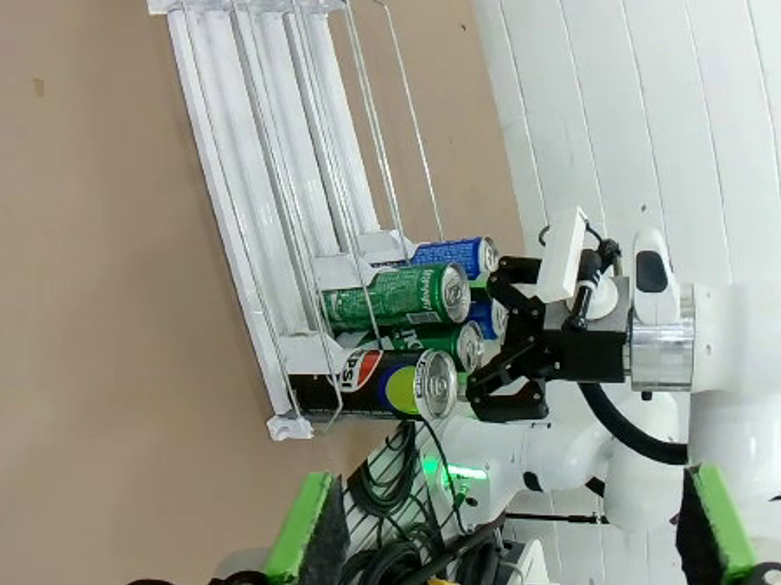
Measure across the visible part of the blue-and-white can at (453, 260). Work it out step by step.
Real size ≈ 7.2 cm
Endpoints: (423, 264), (497, 255)
Apparent size = √((497 - 423)² + (264 - 255)²) = 75 px
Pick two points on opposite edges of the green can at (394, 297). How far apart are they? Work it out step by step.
Real size ≈ 12.9 cm
Endpoints: (325, 304), (467, 291)
Apparent size = √((467 - 325)² + (304 - 291)²) = 143 px
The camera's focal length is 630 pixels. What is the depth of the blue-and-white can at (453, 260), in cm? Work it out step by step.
Depth = focal length × real size / apparent size = 630 × 7.2 / 75 = 60.5 cm
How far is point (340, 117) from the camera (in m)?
0.627
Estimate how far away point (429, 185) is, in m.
0.801
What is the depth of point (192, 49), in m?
0.453
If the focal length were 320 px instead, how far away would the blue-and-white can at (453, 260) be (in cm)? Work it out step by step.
Depth = focal length × real size / apparent size = 320 × 7.2 / 75 = 30.7 cm
